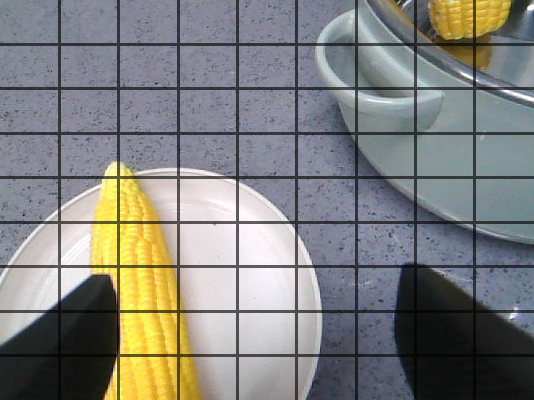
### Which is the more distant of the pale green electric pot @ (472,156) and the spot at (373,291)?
the spot at (373,291)

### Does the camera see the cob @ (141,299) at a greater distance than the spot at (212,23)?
no

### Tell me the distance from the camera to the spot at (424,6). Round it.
14 inches

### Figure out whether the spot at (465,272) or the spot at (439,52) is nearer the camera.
the spot at (439,52)

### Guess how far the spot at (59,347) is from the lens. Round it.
3 inches

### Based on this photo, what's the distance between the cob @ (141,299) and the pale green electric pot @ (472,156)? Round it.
7 inches

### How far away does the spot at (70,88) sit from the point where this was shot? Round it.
16 inches

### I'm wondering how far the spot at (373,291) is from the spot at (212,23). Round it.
10 inches

